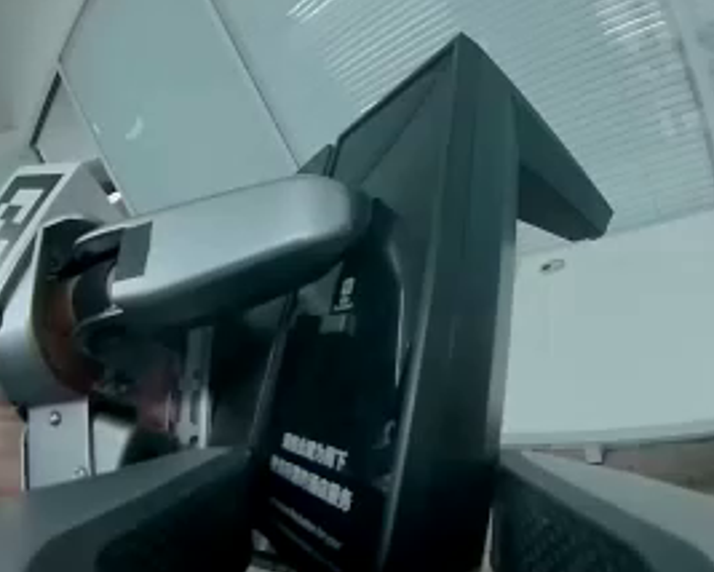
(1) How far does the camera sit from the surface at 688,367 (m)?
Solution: It's about 0.502 meters away.
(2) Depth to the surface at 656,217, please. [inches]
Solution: Roughly 32.7 inches from the viewpoint.
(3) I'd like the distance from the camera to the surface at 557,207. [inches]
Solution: It's roughly 5.7 inches from the lens.
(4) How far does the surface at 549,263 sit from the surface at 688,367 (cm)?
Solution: approx 46.5 centimeters
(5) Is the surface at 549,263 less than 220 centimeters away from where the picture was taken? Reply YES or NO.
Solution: YES.
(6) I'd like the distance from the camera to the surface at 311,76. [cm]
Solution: It's about 108.7 centimeters away.
